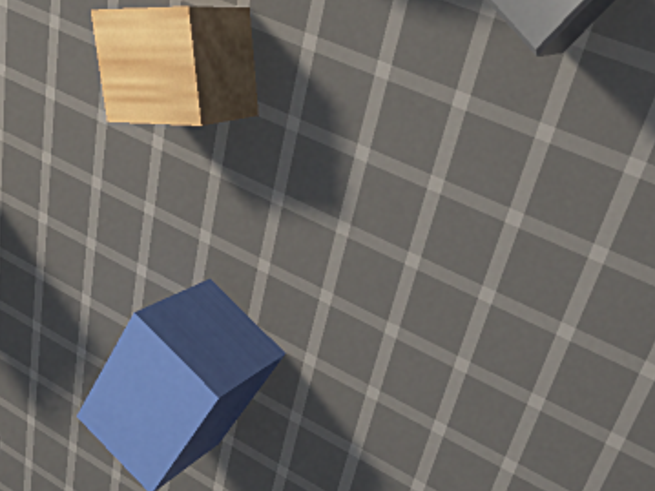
Give the depth of point (x=312, y=250) relative to the camera.
[1] 14 cm
[2] 24 cm
[2] 24 cm
Let me check the distance from point (x=613, y=24) to point (x=157, y=327).
[1] 4 cm
[2] 16 cm
[3] 8 cm
[2] 16 cm
does point (x=546, y=88) sit further than 9 cm away from the lens
[1] No
[2] Yes
[2] Yes
Along the viewing direction, how far away is point (x=613, y=24)?
[1] 12 cm
[2] 18 cm
[3] 7 cm
[2] 18 cm
What distance is point (x=396, y=353) from the camera at?
[1] 24 cm
[2] 38 cm
[1] 24 cm
What depth does the camera see point (x=415, y=117) at?
[1] 21 cm
[2] 12 cm
[1] 21 cm
Report the depth value at point (x=157, y=327).
[1] 42 cm
[2] 8 cm
[3] 24 cm
[4] 14 cm
[3] 24 cm
Guess how far point (x=30, y=260) is from the lens.
[1] 7 cm
[2] 15 cm
[3] 32 cm
[4] 3 cm
[3] 32 cm
